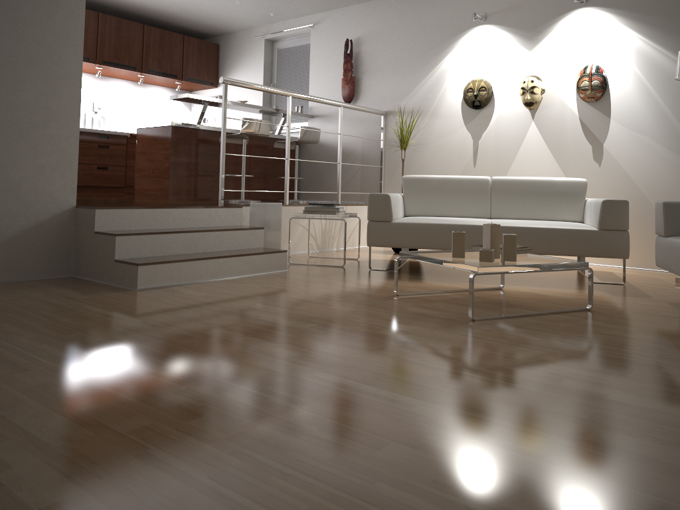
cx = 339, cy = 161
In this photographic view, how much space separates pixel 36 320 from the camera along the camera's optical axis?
2.51 meters

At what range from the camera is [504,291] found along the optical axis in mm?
3567

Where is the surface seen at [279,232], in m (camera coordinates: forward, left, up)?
(4.77, 0.49, -0.58)

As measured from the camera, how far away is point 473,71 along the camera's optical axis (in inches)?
232

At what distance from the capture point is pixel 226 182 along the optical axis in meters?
6.38

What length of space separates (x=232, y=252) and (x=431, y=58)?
3.27m

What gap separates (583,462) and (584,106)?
4374 millimetres

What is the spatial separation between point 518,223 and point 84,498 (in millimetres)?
3469

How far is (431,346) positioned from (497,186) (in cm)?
266

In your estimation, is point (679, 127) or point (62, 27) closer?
point (62, 27)

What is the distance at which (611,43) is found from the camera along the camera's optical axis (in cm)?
507

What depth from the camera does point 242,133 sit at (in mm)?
5838

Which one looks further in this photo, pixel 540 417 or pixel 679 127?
pixel 679 127

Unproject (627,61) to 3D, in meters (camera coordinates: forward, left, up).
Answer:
(4.97, -2.46, 0.86)

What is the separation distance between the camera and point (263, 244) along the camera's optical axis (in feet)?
15.2

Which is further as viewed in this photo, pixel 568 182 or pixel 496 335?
pixel 568 182

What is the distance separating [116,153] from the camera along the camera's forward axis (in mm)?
7193

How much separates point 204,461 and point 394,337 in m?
1.22

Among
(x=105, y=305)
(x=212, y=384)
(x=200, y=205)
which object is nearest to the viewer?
(x=212, y=384)

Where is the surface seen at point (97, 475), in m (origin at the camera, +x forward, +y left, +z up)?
(1.18, 0.49, -0.64)

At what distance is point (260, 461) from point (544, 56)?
4.94 meters

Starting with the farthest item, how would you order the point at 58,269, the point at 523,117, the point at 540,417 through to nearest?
the point at 523,117 → the point at 58,269 → the point at 540,417

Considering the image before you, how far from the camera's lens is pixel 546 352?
2.19m
